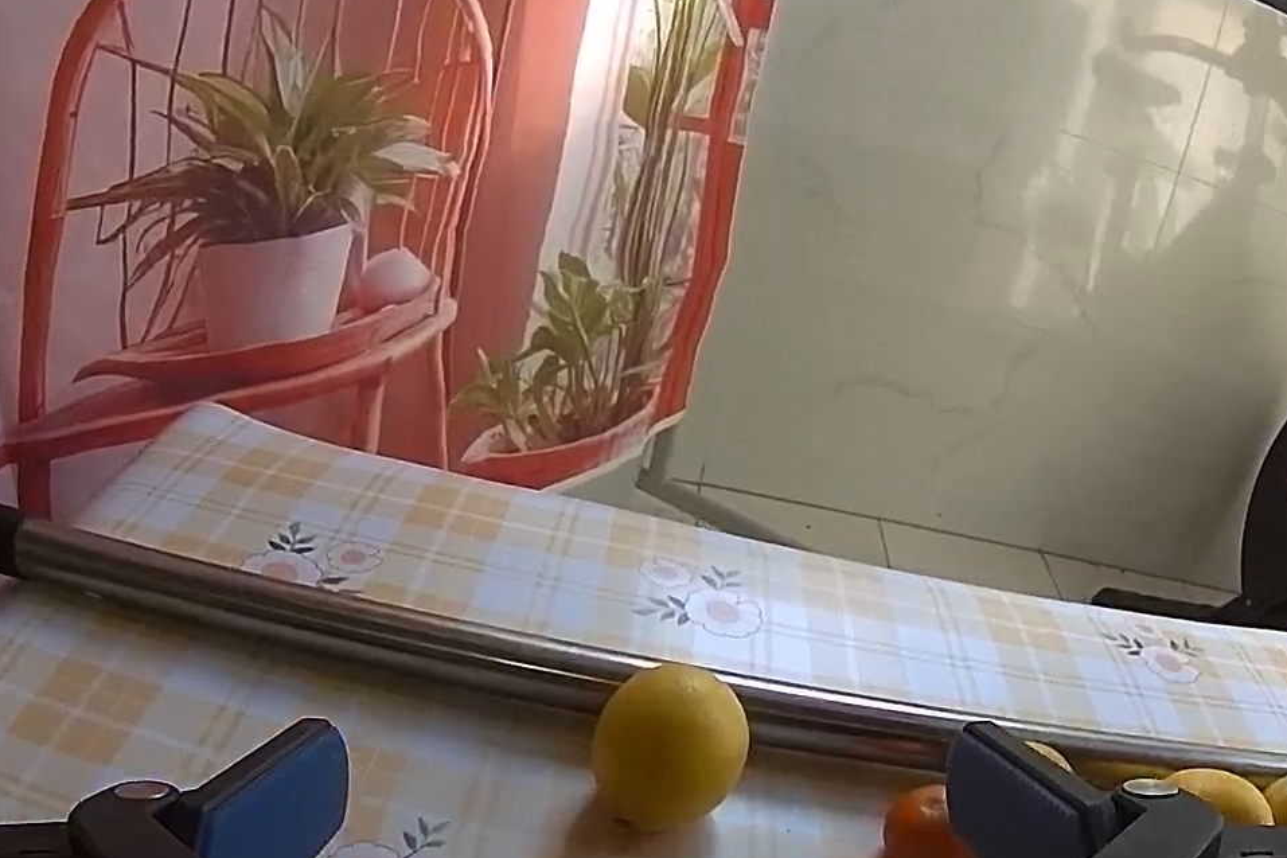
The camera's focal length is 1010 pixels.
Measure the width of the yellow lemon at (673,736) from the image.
Approx. 5.5 cm.

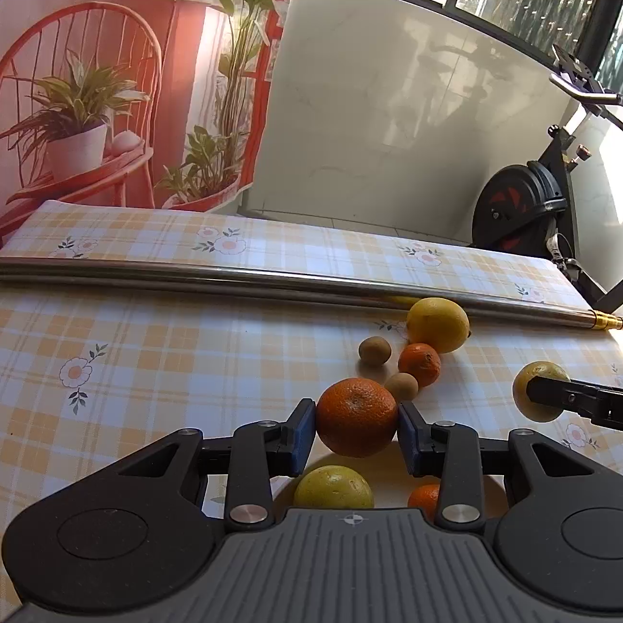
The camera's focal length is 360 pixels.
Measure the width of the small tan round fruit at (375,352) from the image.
Approx. 2.9 cm.

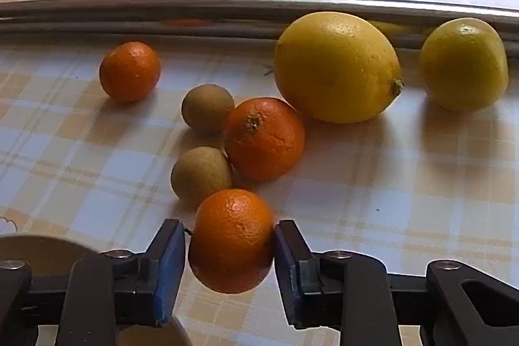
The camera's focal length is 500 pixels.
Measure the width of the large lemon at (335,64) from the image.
Approx. 6.0 cm.

